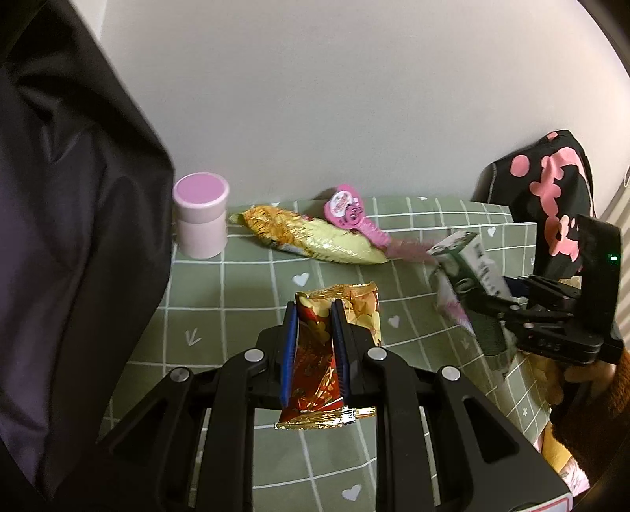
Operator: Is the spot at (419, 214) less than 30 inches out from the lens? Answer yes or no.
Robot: yes
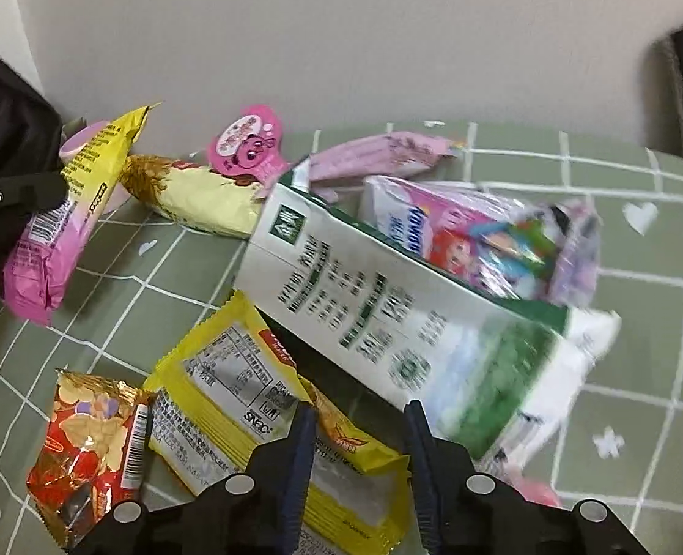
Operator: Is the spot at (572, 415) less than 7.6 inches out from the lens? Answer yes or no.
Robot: yes
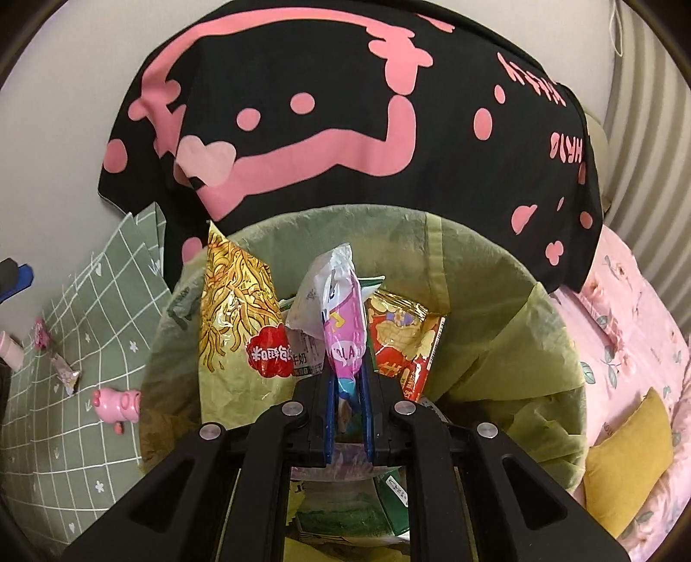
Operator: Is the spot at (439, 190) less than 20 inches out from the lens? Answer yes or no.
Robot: yes
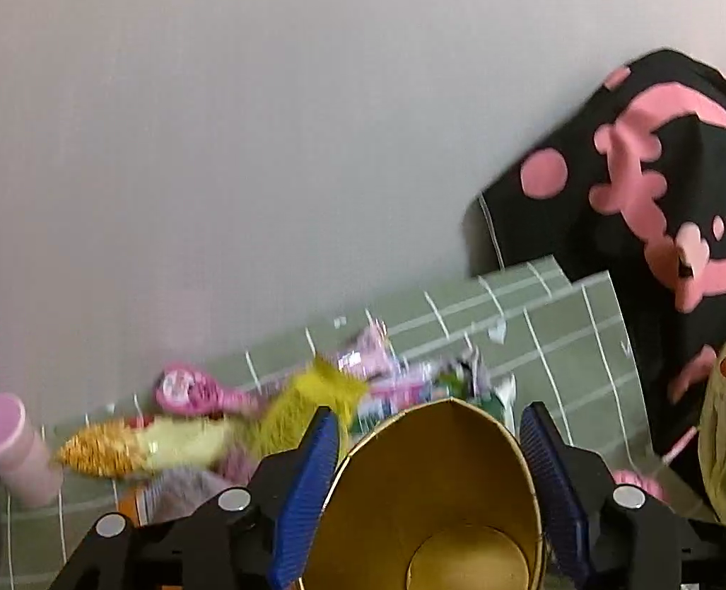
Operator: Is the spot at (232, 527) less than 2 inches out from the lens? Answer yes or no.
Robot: no
